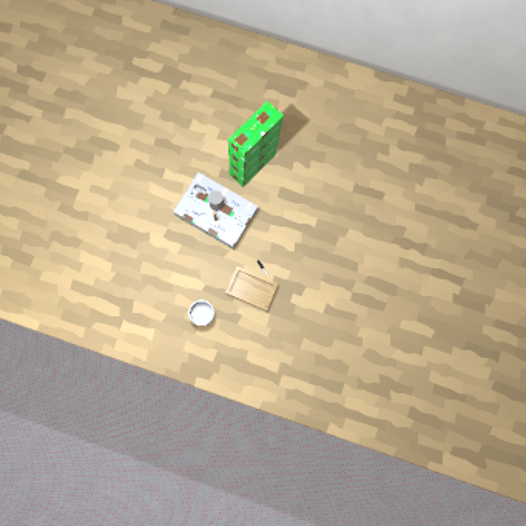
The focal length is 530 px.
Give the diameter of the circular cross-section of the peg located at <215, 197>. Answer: approx. 1.2in
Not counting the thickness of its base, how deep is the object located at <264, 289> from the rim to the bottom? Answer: approx. 0.4in
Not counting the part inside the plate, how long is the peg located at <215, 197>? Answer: approx. 2.1in
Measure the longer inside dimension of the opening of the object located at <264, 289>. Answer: approx. 3.2in
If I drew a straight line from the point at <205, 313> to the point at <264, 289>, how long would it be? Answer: approx. 5.3in
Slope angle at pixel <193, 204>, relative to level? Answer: approx. 0°
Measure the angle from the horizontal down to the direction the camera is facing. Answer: approx. 80°
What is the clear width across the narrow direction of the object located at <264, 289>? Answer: approx. 1.9in
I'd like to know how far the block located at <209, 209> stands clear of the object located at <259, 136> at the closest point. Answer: approx. 1.1in
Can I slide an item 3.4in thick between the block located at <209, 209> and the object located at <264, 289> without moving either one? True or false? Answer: false
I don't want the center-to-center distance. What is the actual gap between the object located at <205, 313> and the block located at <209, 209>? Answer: approx. 5.0in
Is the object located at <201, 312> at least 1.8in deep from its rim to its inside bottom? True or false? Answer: false
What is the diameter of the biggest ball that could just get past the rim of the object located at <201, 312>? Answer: approx. 1.8in
